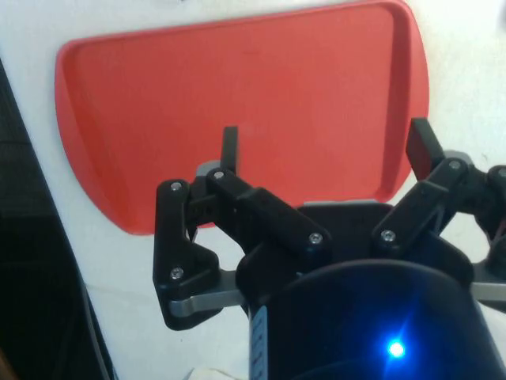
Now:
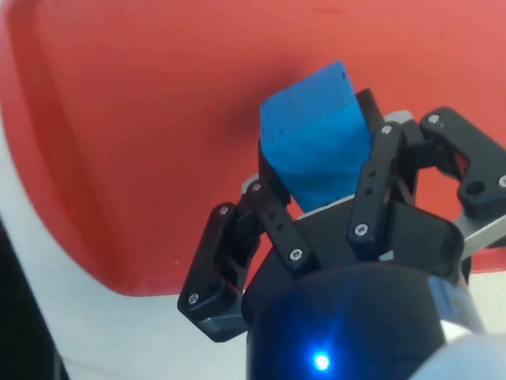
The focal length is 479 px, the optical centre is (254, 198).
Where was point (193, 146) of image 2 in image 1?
[175, 133]
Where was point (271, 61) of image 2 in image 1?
[220, 80]
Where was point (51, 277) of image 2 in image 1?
[82, 224]
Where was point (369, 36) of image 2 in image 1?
[276, 64]
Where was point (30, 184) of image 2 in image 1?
[75, 160]
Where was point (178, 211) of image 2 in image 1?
[167, 175]
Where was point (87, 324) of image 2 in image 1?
[106, 257]
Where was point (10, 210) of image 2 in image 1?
[56, 179]
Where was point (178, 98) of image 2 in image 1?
[164, 104]
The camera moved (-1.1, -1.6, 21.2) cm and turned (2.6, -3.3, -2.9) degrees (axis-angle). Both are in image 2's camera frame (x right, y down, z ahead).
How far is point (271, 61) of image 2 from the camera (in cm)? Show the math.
Match in image 1: (220, 80)
Lens distortion: small
Without the rotation = (220, 80) rotated by (-2.6, 3.3, 2.9) degrees = (253, 102)
Parallax in y = 102 - 61 = 41 px
Pixels from centre = 102 - 198 = -96 px
Depth = (focal length × move down - pixels from centre × move ahead) / parallax = (479 × (-1.6) - (-96) × 21.2) / 41 = (-766.4 - (-2035.2)) / 41 = 1268.8 / 41 = 30.9 cm
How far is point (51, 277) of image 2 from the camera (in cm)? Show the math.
Match in image 1: (82, 224)
Lens distortion: small
Without the rotation = (82, 224) rotated by (-2.6, 3.3, 2.9) degrees = (110, 237)
Parallax in x = 110 - 51 = 59 px
Pixels from centre = 110 - 254 = -144 px
Depth = (focal length × move right - pixels from centre × move ahead) / parallax = (479 × (-1.1) - (-144) × 21.2) / 59 = (-526.9 - (-3052.8)) / 59 = 2525.9 / 59 = 42.8 cm
